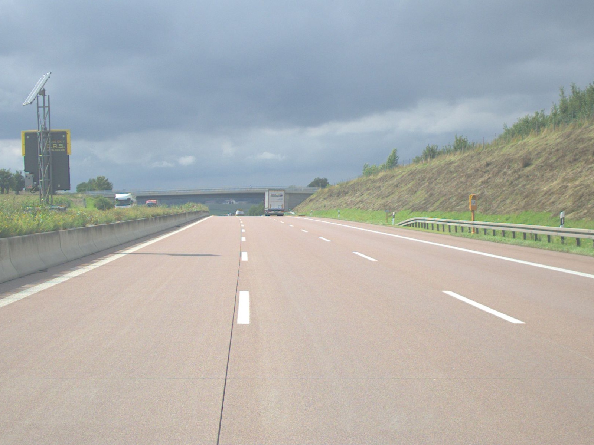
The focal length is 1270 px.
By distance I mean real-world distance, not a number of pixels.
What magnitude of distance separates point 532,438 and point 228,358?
14.9ft

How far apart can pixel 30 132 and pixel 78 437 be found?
32216mm

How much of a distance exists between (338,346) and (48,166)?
27615 mm

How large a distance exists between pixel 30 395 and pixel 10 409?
744 millimetres

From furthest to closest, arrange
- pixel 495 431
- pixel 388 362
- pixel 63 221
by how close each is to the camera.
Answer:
pixel 63 221 → pixel 388 362 → pixel 495 431

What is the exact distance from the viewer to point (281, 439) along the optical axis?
26.6 ft

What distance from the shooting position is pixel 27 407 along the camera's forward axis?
9376 mm

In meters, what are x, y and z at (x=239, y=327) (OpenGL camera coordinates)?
(-0.69, -1.26, -15.33)

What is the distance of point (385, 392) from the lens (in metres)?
10.2

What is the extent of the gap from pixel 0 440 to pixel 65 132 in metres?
32.3

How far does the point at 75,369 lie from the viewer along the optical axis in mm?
11420

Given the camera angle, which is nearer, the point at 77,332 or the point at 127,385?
the point at 127,385

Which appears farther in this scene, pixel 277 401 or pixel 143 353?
pixel 143 353

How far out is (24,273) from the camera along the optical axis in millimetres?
25207

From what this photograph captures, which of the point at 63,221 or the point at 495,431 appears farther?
the point at 63,221

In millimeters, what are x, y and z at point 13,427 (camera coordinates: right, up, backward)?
(-1896, -1364, -8512)

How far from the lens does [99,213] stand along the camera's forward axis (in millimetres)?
39920

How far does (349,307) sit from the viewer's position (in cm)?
1836

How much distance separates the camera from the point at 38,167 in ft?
130

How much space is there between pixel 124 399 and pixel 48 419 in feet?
3.25

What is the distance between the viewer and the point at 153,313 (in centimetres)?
1720

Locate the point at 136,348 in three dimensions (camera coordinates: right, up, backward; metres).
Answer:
(-1.67, -1.29, -13.18)

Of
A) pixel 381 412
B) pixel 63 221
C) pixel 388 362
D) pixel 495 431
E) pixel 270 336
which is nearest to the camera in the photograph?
pixel 495 431
